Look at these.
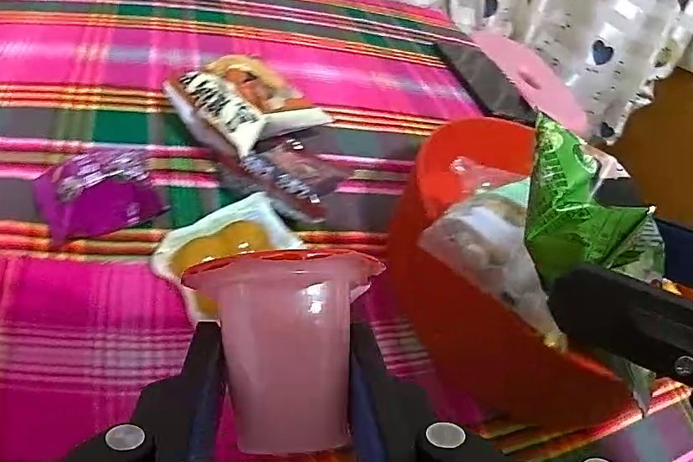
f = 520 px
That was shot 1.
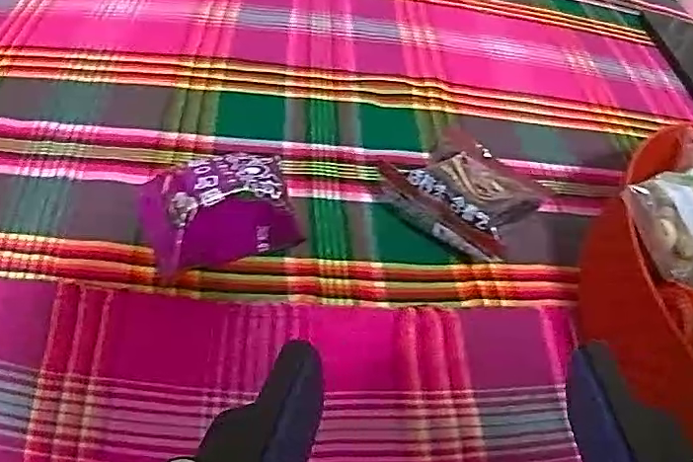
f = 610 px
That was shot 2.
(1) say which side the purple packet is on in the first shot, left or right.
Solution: Left.
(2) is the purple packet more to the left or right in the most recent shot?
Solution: Left.
